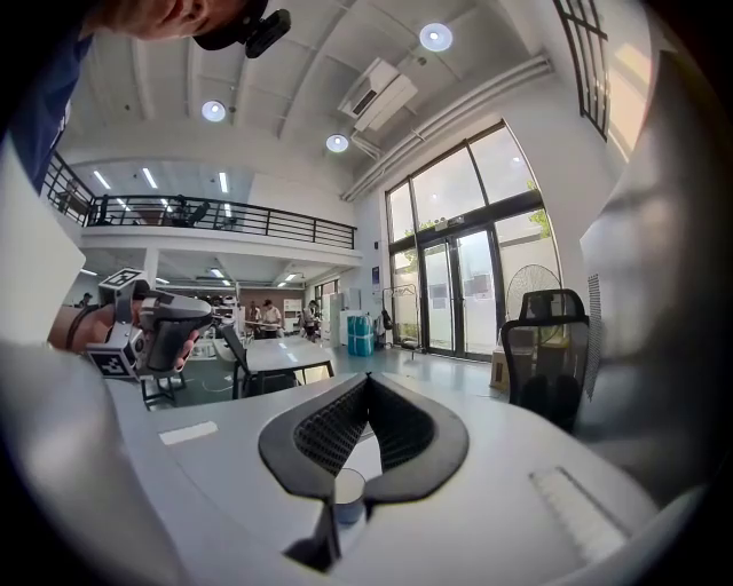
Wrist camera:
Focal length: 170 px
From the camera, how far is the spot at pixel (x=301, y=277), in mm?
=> 6147 mm
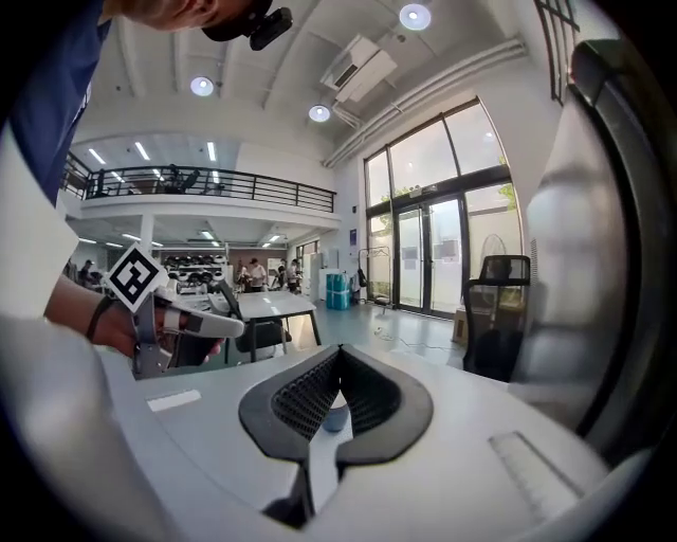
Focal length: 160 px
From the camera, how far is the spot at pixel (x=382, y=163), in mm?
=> 3914 mm
